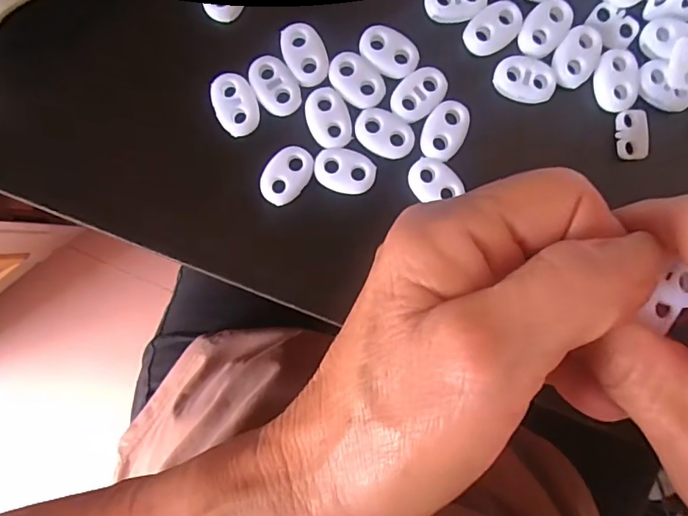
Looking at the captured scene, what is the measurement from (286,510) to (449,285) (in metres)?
0.069

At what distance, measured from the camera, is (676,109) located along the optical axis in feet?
0.611

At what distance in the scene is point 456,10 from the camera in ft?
0.602

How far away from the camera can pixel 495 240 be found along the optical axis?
0.404 feet

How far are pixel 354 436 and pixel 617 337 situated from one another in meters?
0.070

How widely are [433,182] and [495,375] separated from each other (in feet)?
0.316

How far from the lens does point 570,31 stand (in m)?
0.184

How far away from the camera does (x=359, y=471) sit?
0.114m

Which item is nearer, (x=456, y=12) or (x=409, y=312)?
(x=409, y=312)

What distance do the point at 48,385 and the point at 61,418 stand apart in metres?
0.098

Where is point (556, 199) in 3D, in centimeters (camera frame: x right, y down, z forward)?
(5.4, -1.5, 12.8)

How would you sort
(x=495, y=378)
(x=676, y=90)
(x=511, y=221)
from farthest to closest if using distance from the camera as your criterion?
(x=676, y=90) → (x=511, y=221) → (x=495, y=378)

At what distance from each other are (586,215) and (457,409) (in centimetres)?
6.4

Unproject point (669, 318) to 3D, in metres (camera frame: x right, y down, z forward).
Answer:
(0.085, 0.016, 0.131)

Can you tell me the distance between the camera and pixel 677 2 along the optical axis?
0.184m

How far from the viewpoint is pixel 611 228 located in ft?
0.438

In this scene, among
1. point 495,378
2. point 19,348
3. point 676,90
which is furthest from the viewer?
point 19,348

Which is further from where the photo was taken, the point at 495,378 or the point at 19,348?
the point at 19,348

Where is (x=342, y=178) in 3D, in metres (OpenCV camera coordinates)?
(-0.001, -0.029, 0.183)

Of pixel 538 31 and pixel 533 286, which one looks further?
pixel 538 31

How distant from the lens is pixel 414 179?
0.185 m

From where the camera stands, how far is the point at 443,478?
108 mm

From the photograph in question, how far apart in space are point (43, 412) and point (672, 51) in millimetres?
1320
